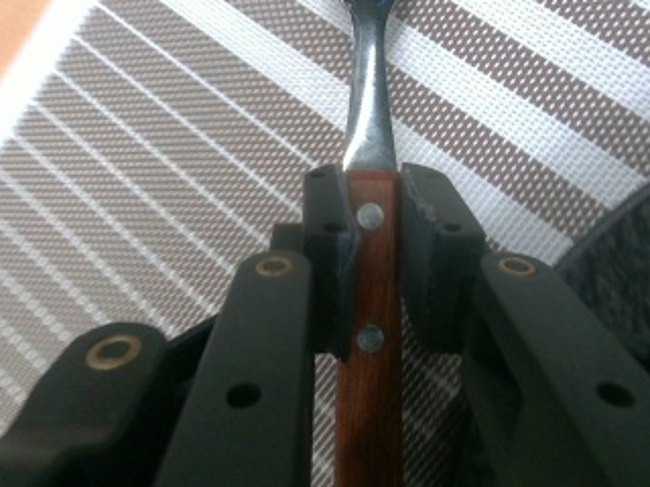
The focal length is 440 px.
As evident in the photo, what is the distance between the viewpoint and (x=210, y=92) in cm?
12.9

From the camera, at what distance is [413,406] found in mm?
111

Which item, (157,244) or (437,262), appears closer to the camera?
(437,262)

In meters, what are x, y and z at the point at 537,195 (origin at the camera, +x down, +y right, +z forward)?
(-0.012, 0.053, 0.107)

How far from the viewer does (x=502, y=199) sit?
0.11 metres

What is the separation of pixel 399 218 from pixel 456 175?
0.93 inches

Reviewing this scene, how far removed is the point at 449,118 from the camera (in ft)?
0.37

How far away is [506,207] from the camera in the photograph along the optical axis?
0.357 ft

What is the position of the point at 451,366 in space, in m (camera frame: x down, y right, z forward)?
(0.030, 0.031, 0.108)

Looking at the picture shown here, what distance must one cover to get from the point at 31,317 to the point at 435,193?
127mm

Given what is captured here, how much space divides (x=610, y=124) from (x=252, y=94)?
93mm

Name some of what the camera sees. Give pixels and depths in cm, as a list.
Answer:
- placemat (112, 183): 13.4 cm
- red-brown wooden handle (376, 274): 9.8 cm

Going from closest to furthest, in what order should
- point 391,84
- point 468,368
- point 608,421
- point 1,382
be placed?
point 608,421 → point 468,368 → point 391,84 → point 1,382

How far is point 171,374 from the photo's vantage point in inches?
2.65

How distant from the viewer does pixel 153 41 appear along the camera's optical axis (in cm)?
13.3

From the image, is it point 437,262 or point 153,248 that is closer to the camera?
point 437,262

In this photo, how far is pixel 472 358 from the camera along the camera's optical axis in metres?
0.08
